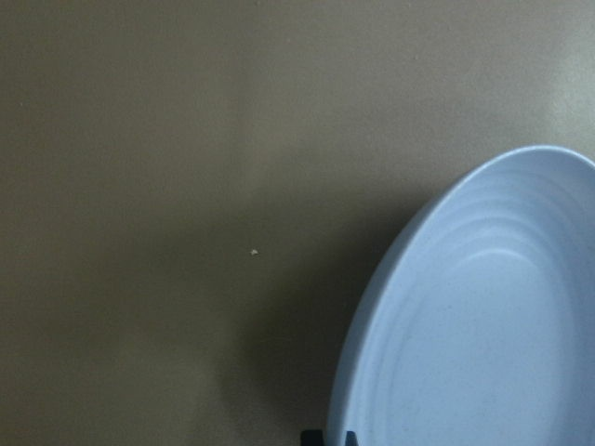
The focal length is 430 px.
Question: how far is point column 198, row 114 from point column 164, row 319 in real life
Answer in a sentence.
Answer: Measured point to point, point column 164, row 319 and point column 198, row 114 are 82mm apart.

Question: I'd like the distance from the camera to point column 266, row 349. Answer in a sentence.
Answer: Point column 266, row 349 appears at a camera distance of 185mm.

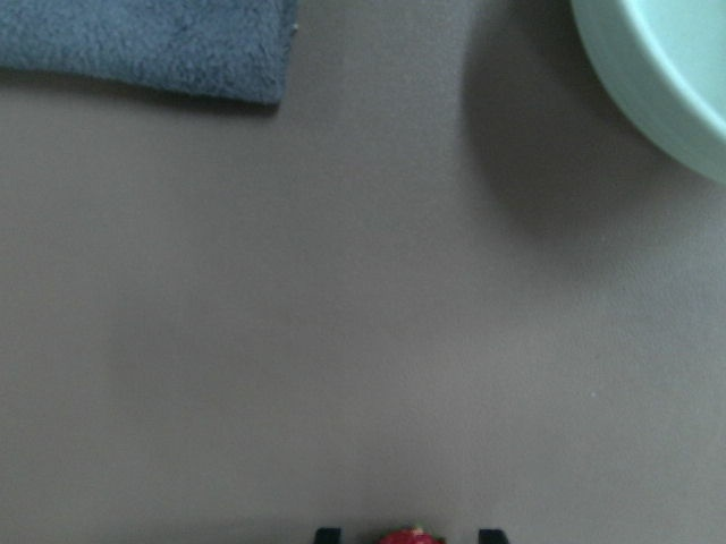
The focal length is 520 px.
Question: how far is point column 464, row 211 from point column 455, row 513 in real life
Answer in a sentence.
Answer: Measured point to point, point column 455, row 513 and point column 464, row 211 are 90mm apart.

Question: I'd like the distance from the camera to point column 455, row 513. Answer in a sentence.
Answer: Point column 455, row 513 appears at a camera distance of 157mm.

